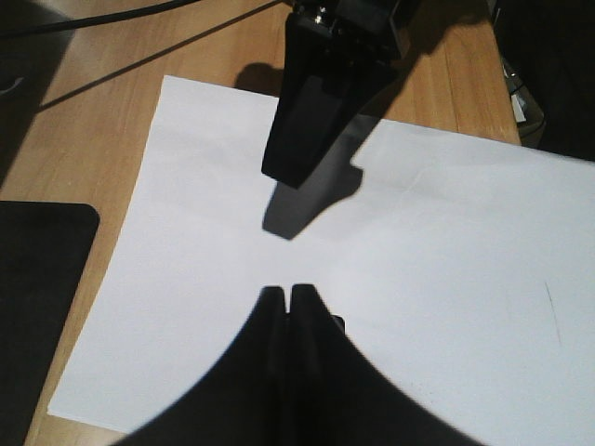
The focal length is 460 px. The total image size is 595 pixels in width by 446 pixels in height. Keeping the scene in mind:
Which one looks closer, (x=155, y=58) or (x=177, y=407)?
(x=177, y=407)

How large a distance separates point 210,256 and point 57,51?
222 millimetres

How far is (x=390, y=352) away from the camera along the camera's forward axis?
0.255 metres

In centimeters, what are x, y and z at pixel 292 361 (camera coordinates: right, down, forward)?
(0.1, 3.6, 10.5)

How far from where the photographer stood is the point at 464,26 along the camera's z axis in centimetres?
37.7

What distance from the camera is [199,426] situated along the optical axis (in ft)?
0.202

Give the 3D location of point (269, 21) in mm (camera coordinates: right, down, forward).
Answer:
(-15, -157, 397)

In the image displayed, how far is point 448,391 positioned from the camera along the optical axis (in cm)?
24.3

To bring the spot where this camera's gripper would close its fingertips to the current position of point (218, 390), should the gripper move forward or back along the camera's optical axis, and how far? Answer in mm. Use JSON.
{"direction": "back", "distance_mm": 49}

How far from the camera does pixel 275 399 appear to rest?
0.073 meters

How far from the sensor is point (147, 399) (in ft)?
0.854

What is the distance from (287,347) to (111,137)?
0.946ft

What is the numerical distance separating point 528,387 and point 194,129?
26.8 cm

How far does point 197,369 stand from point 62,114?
0.217m

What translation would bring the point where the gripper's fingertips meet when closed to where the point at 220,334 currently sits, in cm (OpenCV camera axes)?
(-3.8, 4.6, 15.0)

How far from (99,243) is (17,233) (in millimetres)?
50

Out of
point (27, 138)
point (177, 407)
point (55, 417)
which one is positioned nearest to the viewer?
point (177, 407)

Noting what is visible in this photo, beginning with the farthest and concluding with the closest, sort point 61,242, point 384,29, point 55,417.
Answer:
1. point 61,242
2. point 55,417
3. point 384,29

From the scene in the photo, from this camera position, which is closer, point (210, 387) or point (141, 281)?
point (210, 387)

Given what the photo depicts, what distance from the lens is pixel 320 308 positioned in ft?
0.338

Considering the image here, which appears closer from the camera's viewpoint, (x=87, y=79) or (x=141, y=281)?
(x=141, y=281)

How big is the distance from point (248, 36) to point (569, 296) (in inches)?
11.87

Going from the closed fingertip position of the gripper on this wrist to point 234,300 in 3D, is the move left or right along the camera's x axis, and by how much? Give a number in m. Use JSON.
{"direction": "left", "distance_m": 0.031}

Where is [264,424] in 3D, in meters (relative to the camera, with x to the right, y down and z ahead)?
(-0.003, 0.030, 0.062)

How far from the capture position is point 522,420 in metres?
0.235

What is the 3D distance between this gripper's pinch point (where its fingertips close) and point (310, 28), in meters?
0.122

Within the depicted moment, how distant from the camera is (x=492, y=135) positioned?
32.2 centimetres
